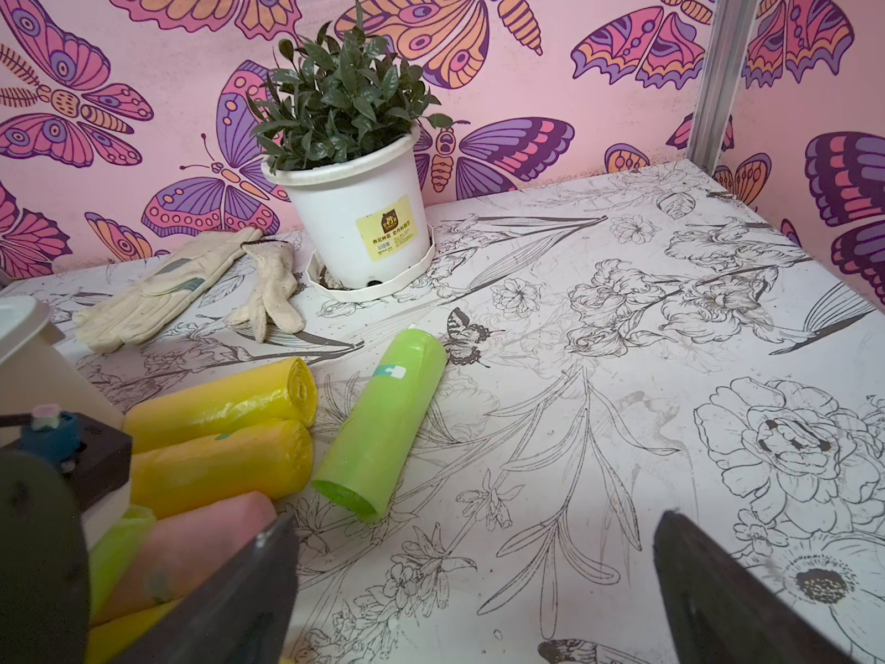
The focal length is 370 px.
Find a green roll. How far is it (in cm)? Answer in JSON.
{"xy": [383, 425], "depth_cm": 25.7}
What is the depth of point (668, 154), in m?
0.593
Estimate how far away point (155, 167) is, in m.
0.561
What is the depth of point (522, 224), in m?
0.498
